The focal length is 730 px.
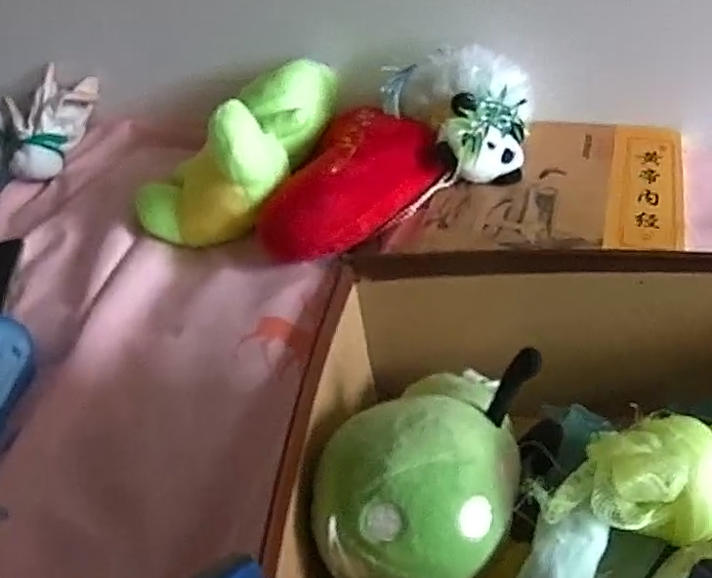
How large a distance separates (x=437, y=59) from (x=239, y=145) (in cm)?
16.2

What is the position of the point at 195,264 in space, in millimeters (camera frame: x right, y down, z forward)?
(-124, -21, 552)

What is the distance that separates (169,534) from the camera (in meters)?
0.381

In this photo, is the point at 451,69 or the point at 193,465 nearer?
the point at 193,465

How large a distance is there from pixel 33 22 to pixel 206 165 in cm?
33.5

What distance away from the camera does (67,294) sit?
541 millimetres

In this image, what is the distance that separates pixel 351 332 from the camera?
13.10 inches

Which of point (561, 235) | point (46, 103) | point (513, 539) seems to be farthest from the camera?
point (46, 103)

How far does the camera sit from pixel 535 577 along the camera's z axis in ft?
0.761

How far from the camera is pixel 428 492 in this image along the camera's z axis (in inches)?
9.37

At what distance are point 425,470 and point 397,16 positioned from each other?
0.440 m

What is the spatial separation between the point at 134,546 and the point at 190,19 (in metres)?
0.466

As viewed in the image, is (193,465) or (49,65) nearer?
(193,465)

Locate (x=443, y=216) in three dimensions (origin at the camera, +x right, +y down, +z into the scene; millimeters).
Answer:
(62, -52, 517)

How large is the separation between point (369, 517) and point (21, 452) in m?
0.292

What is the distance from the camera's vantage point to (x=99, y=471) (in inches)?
16.36

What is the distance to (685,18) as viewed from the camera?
493 mm

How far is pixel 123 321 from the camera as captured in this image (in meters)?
0.504

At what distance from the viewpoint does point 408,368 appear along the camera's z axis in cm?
36.6

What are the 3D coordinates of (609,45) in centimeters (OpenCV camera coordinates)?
(19.2, -19.9, 53.0)

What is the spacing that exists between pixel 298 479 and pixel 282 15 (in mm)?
464

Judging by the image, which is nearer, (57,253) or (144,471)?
(144,471)

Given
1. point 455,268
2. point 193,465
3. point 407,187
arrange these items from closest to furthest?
point 455,268, point 193,465, point 407,187
